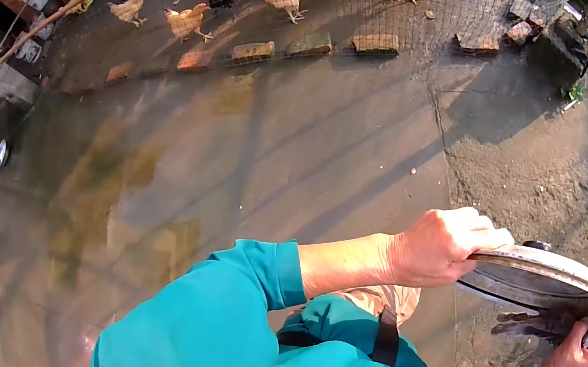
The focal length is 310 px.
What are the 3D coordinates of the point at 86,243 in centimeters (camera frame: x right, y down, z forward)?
(-135.4, 33.2, 161.4)

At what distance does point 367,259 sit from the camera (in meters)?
0.285

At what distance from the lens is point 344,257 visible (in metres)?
0.292

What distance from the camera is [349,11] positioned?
1.547 metres

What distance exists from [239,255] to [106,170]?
183.5cm

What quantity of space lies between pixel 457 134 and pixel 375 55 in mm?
575

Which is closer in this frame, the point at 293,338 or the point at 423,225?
the point at 423,225

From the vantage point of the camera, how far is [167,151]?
1.617m

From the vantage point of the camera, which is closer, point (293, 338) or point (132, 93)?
point (293, 338)

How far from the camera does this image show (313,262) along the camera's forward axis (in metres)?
0.298

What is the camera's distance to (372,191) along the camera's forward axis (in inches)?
49.33

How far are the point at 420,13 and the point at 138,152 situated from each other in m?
1.821

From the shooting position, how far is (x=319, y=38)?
4.899ft

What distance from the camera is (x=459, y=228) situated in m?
0.246

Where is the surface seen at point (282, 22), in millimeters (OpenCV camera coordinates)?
(-85, -954, 1619)

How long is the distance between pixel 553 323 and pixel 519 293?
79 mm

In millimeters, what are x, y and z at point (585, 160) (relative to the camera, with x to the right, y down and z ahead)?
(1440, -180, 1003)

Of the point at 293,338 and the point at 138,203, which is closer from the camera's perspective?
the point at 293,338

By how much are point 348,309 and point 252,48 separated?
5.015ft

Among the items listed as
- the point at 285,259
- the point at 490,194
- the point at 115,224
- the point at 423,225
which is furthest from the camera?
the point at 115,224

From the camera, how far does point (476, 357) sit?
0.929 metres

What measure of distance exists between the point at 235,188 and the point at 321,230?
46.1 centimetres

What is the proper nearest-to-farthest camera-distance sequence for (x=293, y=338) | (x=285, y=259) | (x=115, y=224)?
(x=285, y=259)
(x=293, y=338)
(x=115, y=224)
